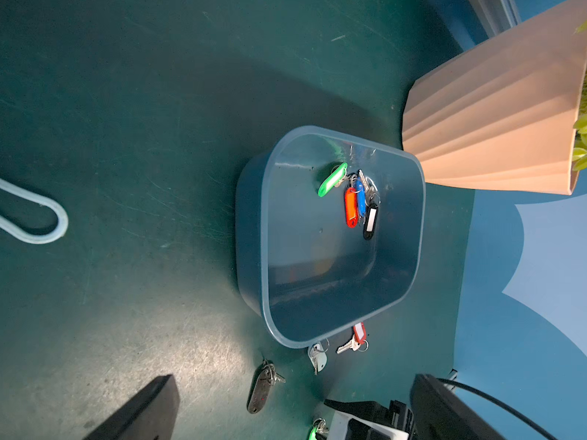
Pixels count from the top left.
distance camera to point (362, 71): 31.1 cm
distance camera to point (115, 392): 17.4 cm
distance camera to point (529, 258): 55.9 cm
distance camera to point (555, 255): 53.1 cm
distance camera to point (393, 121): 36.2 cm
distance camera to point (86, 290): 16.0 cm
